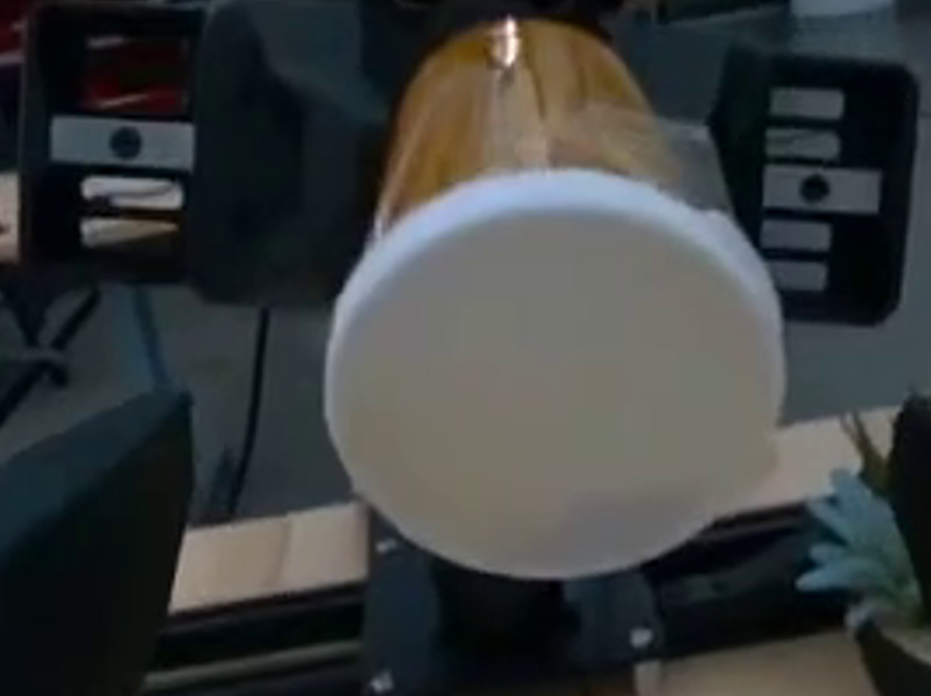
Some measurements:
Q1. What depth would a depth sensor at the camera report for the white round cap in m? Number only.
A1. 0.104

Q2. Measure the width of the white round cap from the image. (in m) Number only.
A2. 0.042

